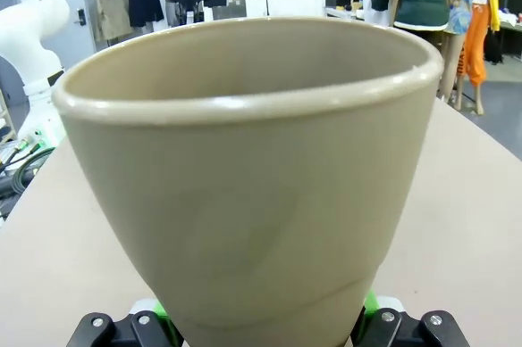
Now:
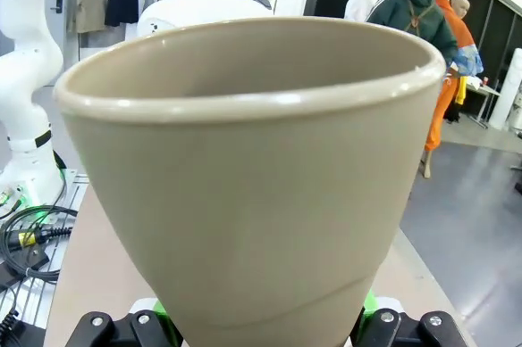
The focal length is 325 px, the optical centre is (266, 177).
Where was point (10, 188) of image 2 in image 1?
[29, 135]
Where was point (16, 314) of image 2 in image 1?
hidden
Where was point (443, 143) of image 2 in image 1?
[491, 81]
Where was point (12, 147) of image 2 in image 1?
[27, 92]
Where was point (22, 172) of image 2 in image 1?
[39, 115]
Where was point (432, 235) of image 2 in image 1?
hidden
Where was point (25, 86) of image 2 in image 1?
[32, 26]
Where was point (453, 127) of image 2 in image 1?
[499, 67]
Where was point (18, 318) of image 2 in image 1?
hidden
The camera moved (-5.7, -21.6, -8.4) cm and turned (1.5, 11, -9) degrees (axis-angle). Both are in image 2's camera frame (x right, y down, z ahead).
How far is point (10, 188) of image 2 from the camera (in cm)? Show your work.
Same point in image 1: (29, 135)
Lens distortion: too large to triangulate
Estimated depth ~ 61.4 cm
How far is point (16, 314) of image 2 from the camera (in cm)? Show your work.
Same point in image 1: hidden, so can't triangulate
Estimated depth ~ 41.4 cm
